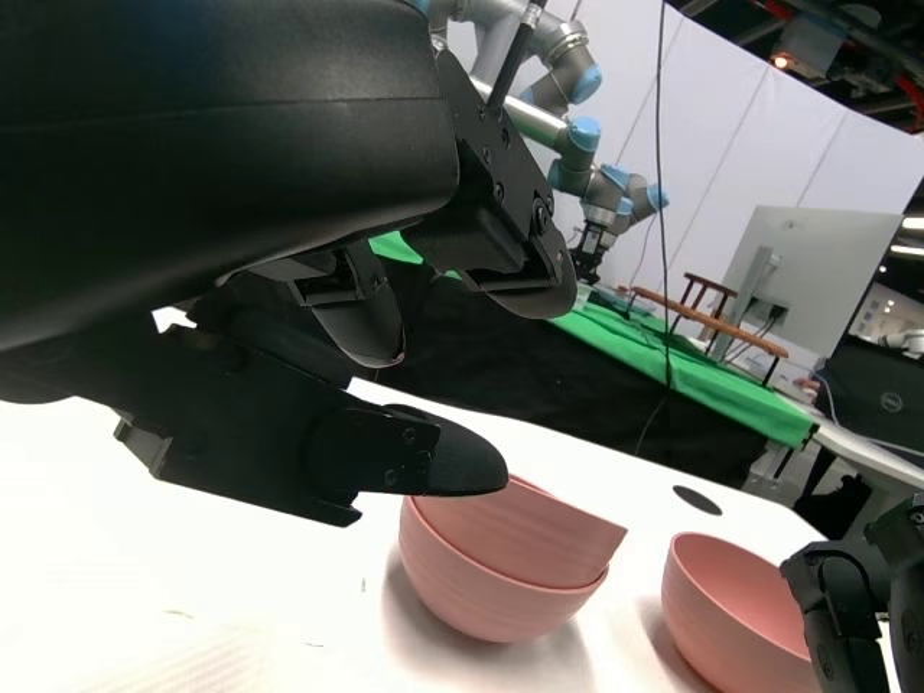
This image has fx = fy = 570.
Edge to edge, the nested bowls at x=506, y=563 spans 3.9 inches.
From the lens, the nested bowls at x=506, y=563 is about 10.4 inches away.
